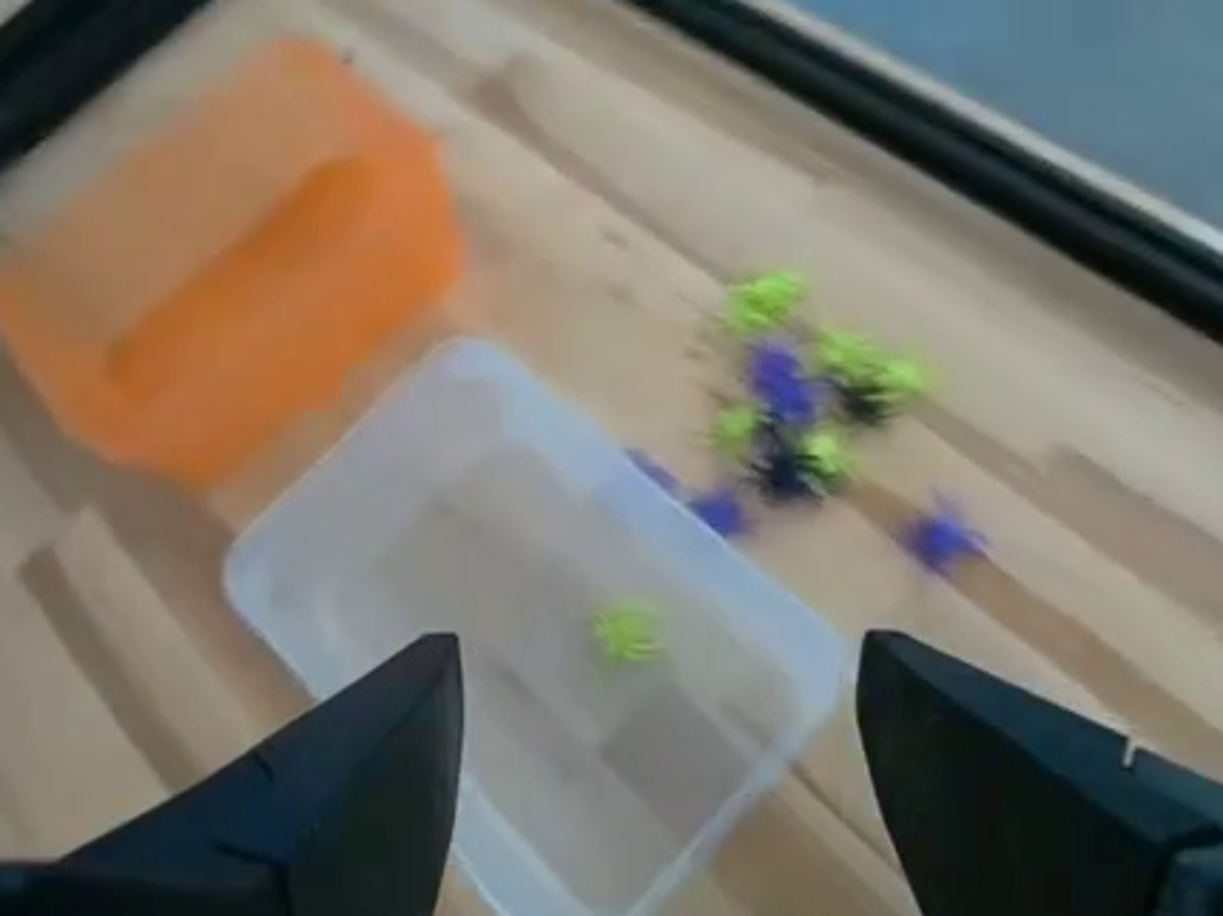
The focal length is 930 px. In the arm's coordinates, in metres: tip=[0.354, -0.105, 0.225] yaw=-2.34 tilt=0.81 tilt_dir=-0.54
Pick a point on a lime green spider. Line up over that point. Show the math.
Lime green spider: at (629, 641)
Where the gripper would land: (775, 837)
Error right in the picture ≈ -0.048 m
Error up in the picture ≈ 0.072 m
Picture right, in the arm's axes = (cos(yaw), sin(yaw)) = (cos(-2.34), sin(-2.34)) = (-0.696, -0.718)
Picture up, in the arm's axes = (-sin(yaw), cos(yaw)) = (0.718, -0.696)
Move = error right · picture right + error up · picture up = -0.048 · (-0.696, -0.718) + 0.072 · (0.718, -0.696) = (0.085, -0.016) m
Goal = tip + move = (0.354, -0.105) + (0.085, -0.016) = (0.439, -0.121) m
Distance to move = √(0.085² + (-0.016)²) = 0.086 m
Lined up to begin with (within 0.02 m)? 0.086 ≥ 0.02, so no
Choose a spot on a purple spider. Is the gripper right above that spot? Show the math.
Purple spider: at (945, 541)
Where the gripper would land: (775, 837)
Error right in the picture ≈ 0.070 m
Error up in the picture ≈ 0.103 m
Picture right, in the arm's axes = (cos(yaw), sin(yaw)) = (cos(-2.34), sin(-2.34)) = (-0.696, -0.718)
Picture up, in the arm's axes = (-sin(yaw), cos(yaw)) = (0.718, -0.696)
Move = error right · picture right + error up · picture up = 0.070 · (-0.696, -0.718) + 0.103 · (0.718, -0.696) = (0.025, -0.122) m
Goal = tip + move = (0.354, -0.105) + (0.025, -0.122) = (0.379, -0.227) m
Distance to move = √(0.025² + (-0.122)²) = 0.125 m
Lined up (within 0.02 m)? 0.125 ≥ 0.02, so no
